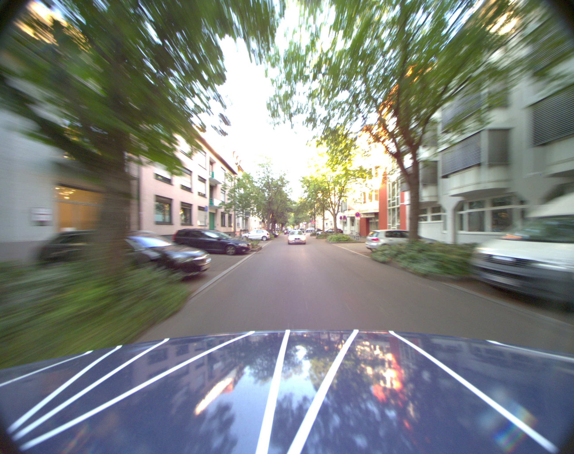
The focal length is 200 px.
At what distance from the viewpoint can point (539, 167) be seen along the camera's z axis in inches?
346

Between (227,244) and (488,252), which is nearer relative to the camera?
(488,252)

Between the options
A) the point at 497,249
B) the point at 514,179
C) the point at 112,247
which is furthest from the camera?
the point at 514,179

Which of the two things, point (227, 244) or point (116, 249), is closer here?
point (116, 249)

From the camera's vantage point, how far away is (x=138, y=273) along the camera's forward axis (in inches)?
170

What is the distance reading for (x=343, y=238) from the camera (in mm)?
21741

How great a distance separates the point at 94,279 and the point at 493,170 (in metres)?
15.3

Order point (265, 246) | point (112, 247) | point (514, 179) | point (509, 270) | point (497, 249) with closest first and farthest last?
1. point (112, 247)
2. point (509, 270)
3. point (497, 249)
4. point (514, 179)
5. point (265, 246)

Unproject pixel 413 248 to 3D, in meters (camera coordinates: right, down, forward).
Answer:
(5.27, 0.79, 8.50)

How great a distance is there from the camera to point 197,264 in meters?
5.91

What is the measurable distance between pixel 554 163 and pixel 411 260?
6330 millimetres

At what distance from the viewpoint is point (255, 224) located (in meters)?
55.5

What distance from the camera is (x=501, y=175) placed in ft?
32.8

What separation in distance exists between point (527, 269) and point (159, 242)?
939 cm

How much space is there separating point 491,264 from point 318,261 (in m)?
6.64

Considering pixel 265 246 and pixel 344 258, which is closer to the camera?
pixel 344 258

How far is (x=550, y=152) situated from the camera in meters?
7.46

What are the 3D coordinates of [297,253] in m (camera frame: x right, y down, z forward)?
(0.66, 1.62, 13.67)

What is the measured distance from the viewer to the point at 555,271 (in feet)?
11.5

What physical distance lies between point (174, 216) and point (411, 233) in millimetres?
15708

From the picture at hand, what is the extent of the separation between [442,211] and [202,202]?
68.3 ft

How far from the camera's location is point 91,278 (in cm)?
287

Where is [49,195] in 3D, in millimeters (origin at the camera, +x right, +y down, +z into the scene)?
(-8917, -1268, 7533)
